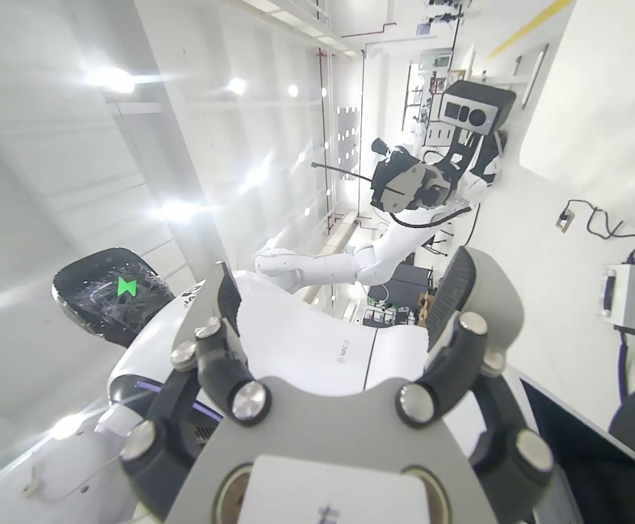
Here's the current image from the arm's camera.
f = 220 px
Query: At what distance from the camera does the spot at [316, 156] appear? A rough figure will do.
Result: roughly 7.4 meters
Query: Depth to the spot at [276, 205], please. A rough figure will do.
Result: roughly 6.4 meters
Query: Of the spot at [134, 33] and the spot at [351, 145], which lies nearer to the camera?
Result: the spot at [134, 33]
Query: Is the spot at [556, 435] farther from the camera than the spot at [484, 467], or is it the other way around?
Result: the spot at [556, 435]
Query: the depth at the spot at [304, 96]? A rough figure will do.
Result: roughly 6.4 meters
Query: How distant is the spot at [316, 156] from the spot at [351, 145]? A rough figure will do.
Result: roughly 1.3 meters
